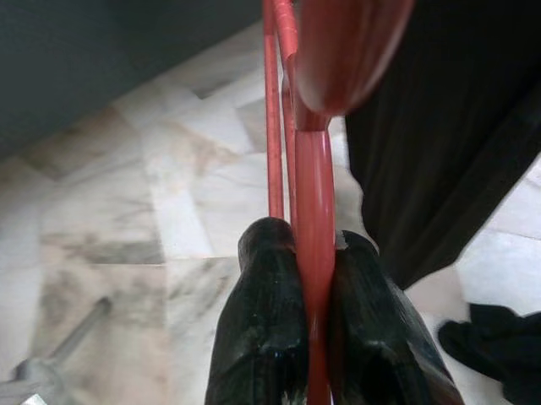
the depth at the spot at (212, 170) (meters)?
I'd say 0.955 meters.
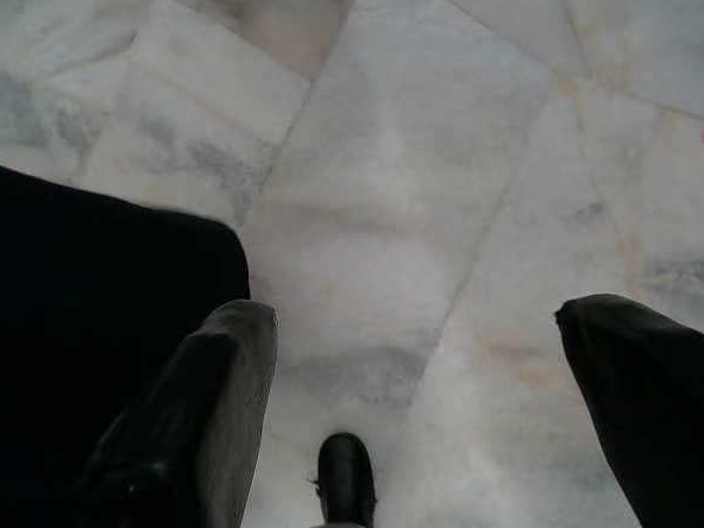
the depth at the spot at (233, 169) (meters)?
I'd say 0.720 meters.
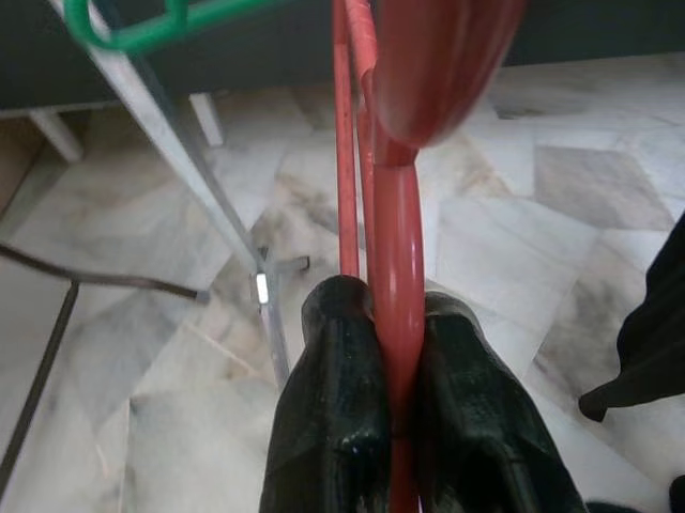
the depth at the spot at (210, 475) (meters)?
I'd say 0.707 meters.
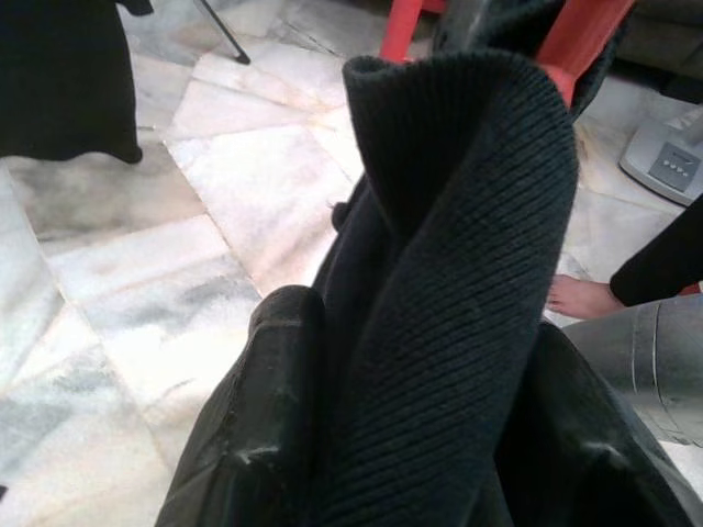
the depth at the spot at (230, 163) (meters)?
I'd say 1.023 meters.
